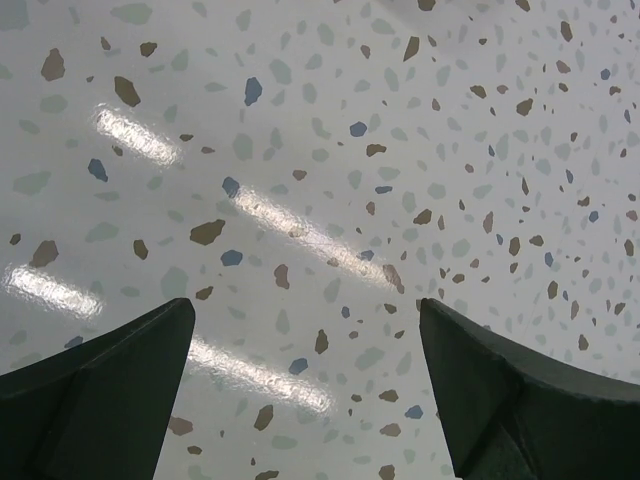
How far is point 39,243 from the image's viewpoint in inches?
9.53

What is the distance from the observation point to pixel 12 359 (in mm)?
239

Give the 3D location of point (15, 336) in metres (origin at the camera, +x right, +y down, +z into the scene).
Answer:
(-0.193, 0.058, 0.239)

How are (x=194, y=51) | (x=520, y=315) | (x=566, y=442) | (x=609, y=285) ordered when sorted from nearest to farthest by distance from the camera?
(x=566, y=442)
(x=194, y=51)
(x=520, y=315)
(x=609, y=285)

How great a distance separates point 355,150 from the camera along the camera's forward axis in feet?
1.046

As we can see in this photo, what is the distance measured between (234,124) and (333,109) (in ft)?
0.263

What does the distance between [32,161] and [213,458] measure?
236mm

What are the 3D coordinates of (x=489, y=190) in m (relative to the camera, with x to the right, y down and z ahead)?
(0.155, -0.050, 0.370)

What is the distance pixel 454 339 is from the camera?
11.1cm

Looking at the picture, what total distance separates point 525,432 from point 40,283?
0.907 feet

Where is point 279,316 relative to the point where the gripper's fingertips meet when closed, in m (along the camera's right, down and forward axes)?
(-0.028, 0.032, 0.151)

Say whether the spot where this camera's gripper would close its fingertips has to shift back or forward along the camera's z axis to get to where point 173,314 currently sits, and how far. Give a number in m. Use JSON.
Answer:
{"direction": "back", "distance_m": 0.020}

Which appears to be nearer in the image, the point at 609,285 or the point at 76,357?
the point at 76,357

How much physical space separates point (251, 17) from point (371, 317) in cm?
25.1

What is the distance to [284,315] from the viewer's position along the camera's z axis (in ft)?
0.986

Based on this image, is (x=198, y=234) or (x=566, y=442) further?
(x=198, y=234)

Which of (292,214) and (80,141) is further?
(292,214)

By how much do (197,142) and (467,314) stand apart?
0.277 metres

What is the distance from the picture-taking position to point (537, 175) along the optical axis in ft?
1.286

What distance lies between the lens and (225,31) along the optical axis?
11.01 inches

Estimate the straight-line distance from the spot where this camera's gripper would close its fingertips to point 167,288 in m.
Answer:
0.159

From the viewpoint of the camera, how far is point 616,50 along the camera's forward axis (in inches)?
16.93

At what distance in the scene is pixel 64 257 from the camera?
247mm

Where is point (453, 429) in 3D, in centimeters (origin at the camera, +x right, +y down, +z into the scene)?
(3.7, 5.4, 11.2)

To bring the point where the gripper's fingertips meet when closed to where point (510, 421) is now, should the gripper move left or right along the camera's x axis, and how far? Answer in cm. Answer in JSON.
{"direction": "right", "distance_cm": 4.6}

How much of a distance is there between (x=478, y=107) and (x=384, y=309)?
0.208 meters

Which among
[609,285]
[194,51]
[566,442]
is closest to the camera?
[566,442]
